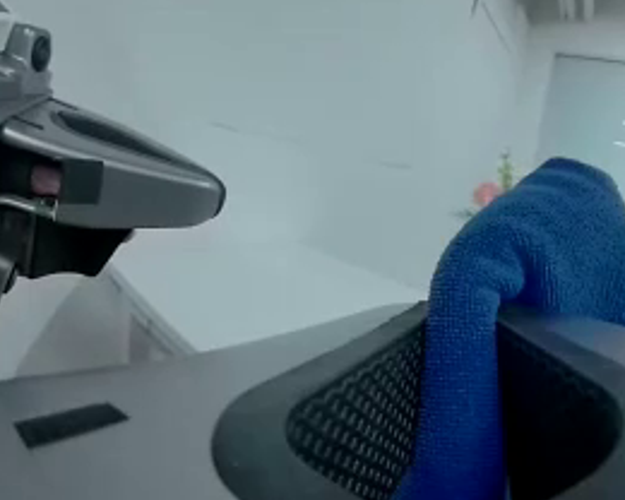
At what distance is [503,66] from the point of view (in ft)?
6.744

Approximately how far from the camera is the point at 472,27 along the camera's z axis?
1.581 metres

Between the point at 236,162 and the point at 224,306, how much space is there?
0.396 metres

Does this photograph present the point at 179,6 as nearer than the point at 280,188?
Yes

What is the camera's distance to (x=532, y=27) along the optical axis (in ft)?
7.462

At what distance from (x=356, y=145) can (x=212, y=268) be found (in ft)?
2.182

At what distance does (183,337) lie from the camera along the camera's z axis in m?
0.631

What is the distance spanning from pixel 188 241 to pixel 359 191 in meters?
0.657

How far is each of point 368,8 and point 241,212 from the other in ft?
2.548

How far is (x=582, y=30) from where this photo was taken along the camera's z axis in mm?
2000

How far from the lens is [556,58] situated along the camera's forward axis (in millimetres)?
2214

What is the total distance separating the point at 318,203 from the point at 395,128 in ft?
1.552

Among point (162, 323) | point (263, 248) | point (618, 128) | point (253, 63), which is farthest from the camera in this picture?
point (618, 128)

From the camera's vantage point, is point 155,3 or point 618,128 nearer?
point 155,3

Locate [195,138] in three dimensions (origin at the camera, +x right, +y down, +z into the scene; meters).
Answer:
(-0.284, -0.244, 0.884)

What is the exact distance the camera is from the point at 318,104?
109.5cm

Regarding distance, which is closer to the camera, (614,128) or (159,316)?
(159,316)

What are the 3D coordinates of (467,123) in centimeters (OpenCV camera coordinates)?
(87.3, -71.3, 190.6)

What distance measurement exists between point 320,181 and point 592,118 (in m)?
2.409

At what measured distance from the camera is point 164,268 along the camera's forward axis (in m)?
0.854

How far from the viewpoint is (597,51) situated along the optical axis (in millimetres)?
1969

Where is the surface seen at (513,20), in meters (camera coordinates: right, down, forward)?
(1.350, -1.620, 1.964)

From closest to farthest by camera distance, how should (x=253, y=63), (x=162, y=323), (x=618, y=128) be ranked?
(x=162, y=323) < (x=253, y=63) < (x=618, y=128)
